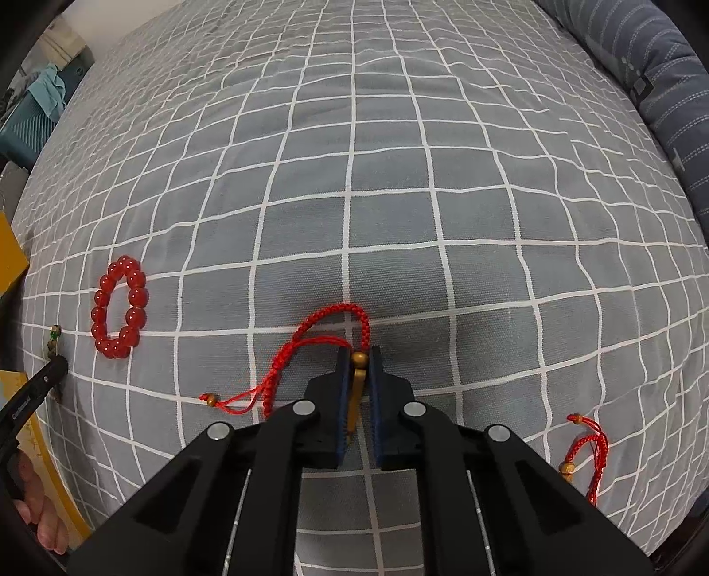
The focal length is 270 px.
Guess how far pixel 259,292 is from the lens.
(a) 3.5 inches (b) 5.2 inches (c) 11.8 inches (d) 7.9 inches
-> b
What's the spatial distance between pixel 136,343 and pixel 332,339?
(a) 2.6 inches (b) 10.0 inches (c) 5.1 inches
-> c
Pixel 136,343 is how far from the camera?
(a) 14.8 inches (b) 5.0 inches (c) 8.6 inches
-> b
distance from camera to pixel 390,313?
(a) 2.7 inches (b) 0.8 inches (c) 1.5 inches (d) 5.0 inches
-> d
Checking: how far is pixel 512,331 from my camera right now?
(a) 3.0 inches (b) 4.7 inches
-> b
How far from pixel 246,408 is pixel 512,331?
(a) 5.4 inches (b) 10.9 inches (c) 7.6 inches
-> a
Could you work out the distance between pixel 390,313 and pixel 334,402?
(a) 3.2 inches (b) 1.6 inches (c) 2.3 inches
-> c
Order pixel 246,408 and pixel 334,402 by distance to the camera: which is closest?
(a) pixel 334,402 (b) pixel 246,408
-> a
